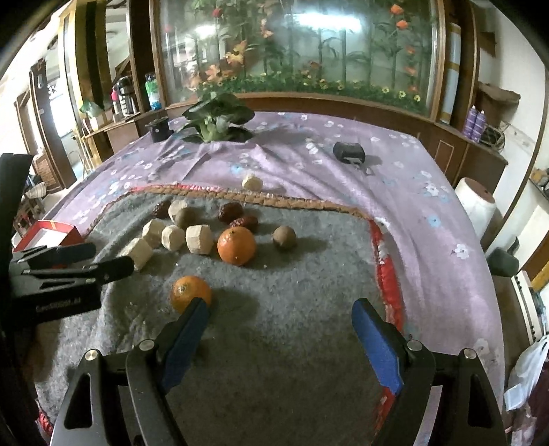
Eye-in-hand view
At what distance from the camera does the grey mat at <291, 328> appear?
Answer: It's 14.7 cm away.
At what distance from the camera does the surface at <323, 317> appear?
Answer: It's 15.1 cm away.
At what distance from the camera does the surface at <271, 260> appear?
Answer: It's 19.7 cm away.
At what distance from the camera does the surface at <261, 107> appear?
Answer: It's 120.1 cm away.
At what distance from the camera does the surface at <233, 121> appear?
Answer: It's 37.7 cm away.
At what distance from the camera does the surface at <280, 196> appear?
Answer: It's 26.2 cm away.
which is nearer, the surface at <283, 351> or the surface at <335, 88>
Answer: That's the surface at <283, 351>.
What's the spatial distance between the grey mat at <291, 328> and the surface at <280, 196>?
Answer: Close to 15.9 cm.
